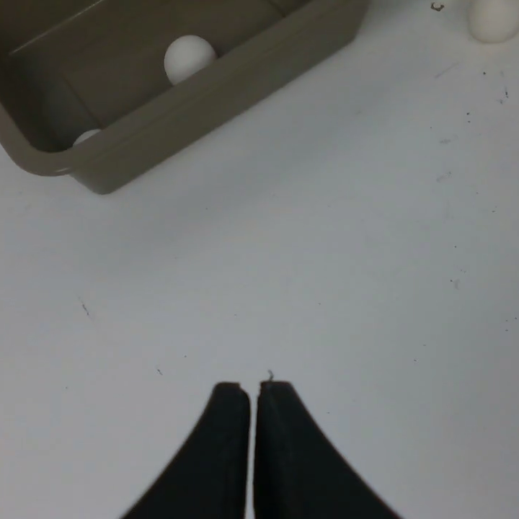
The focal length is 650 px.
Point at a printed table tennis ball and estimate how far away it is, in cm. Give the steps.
Position in the image: (191, 56)
Edges: (165, 68), (208, 42)
Apparent size = sqrt((208 - 165)^2 + (68 - 42)^2) = 50 px
True size: about 3.5 cm
Depth = focal length * true size / apparent size = 650 * 3.5 / 50 = 45.5 cm
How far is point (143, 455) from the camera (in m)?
0.393
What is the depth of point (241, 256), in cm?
44.2
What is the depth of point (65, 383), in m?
0.416
